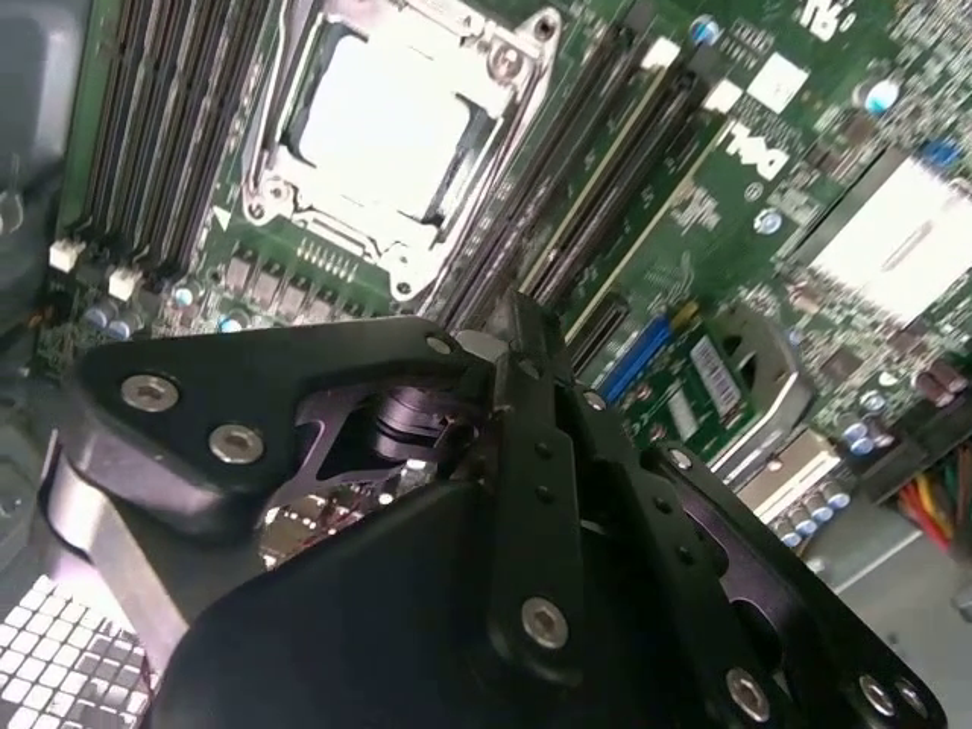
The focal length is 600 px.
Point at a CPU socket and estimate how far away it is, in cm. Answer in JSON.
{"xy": [397, 110], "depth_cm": 17.8}
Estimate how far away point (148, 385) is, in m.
0.074
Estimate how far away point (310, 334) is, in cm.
10.0
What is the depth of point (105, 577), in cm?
7.3
